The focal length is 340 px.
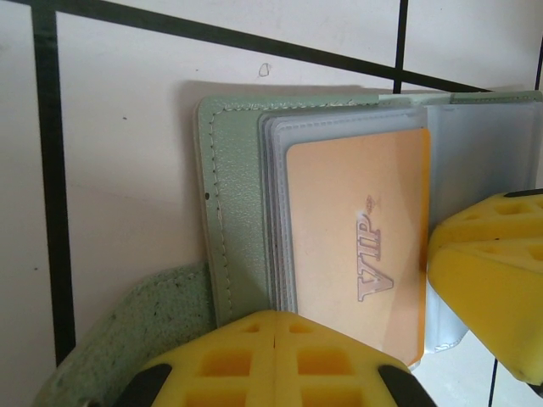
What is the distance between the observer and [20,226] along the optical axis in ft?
0.22

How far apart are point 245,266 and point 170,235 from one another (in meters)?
0.02

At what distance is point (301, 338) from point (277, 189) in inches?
1.41

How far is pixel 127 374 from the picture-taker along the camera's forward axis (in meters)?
0.07

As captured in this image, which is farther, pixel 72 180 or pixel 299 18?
pixel 299 18

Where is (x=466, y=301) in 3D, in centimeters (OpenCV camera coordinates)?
(6.0, 2.9, 10.1)

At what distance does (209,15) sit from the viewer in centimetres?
7.8

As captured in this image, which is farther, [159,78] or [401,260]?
[401,260]

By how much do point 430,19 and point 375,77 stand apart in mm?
34

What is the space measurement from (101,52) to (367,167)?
73 millimetres

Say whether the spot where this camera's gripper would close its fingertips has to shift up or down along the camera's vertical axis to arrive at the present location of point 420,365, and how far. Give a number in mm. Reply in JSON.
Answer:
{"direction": "down", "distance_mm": 36}

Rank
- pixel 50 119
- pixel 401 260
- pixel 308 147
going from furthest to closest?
pixel 401 260 → pixel 308 147 → pixel 50 119

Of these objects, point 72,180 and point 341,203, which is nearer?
point 72,180

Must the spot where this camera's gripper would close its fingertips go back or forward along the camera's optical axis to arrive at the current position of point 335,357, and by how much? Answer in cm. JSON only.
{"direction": "back", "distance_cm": 2.3}

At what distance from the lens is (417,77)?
0.12m

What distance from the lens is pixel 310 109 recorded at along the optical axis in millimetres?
92

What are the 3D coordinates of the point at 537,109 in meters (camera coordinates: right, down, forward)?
(0.117, -0.042, 0.146)

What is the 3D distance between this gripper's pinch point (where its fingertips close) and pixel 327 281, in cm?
2.0

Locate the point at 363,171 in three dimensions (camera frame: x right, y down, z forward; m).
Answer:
(0.027, -0.010, 0.098)

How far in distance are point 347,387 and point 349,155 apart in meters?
0.06

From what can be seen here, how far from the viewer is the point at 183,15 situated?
0.07 metres

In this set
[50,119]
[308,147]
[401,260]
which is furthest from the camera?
[401,260]

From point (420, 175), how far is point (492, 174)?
4.9 centimetres

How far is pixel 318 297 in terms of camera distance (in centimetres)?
9.6

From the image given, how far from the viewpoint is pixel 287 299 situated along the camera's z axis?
3.60 inches

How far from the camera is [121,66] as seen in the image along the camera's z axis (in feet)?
0.23

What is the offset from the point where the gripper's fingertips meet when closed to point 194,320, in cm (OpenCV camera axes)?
(-2.1, -0.5, -0.8)
